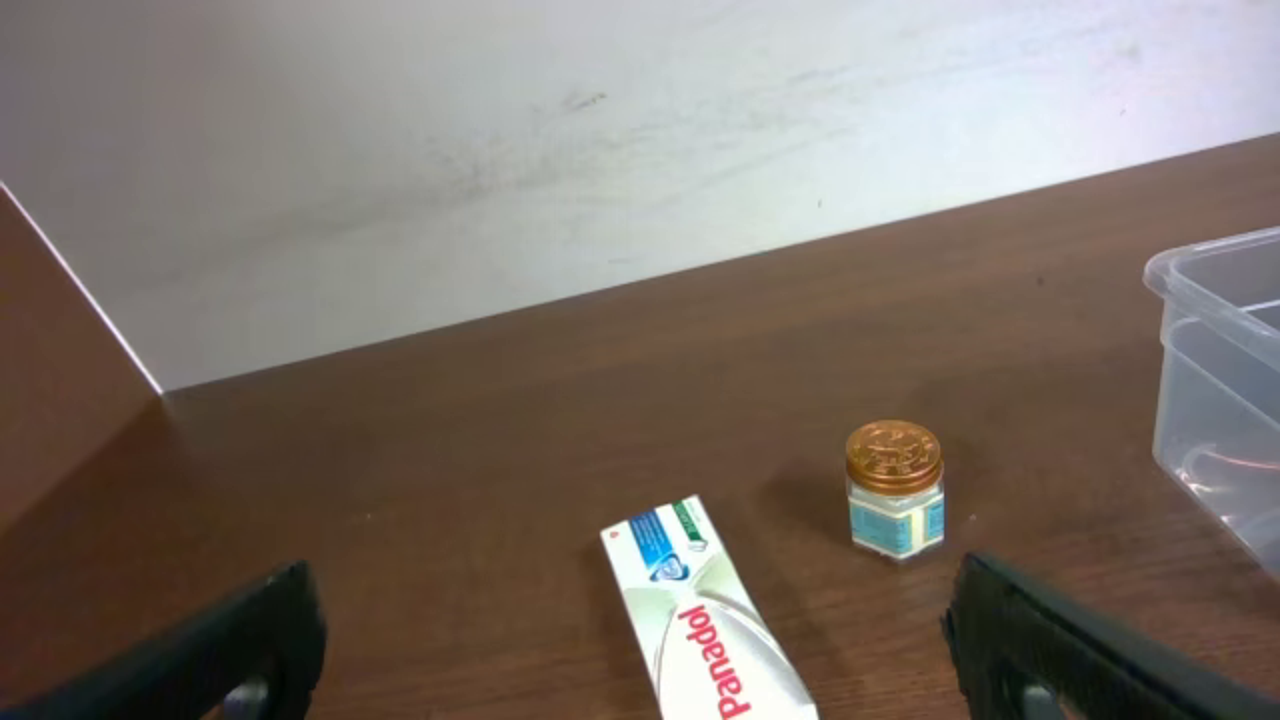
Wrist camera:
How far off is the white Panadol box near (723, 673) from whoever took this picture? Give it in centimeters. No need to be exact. 23 cm.
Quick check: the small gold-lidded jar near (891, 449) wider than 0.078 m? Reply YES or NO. NO.
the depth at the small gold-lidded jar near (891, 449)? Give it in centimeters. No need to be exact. 28 cm.
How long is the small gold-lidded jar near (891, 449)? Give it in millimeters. 60 mm.
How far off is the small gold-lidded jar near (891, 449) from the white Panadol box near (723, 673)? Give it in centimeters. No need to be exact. 12 cm.
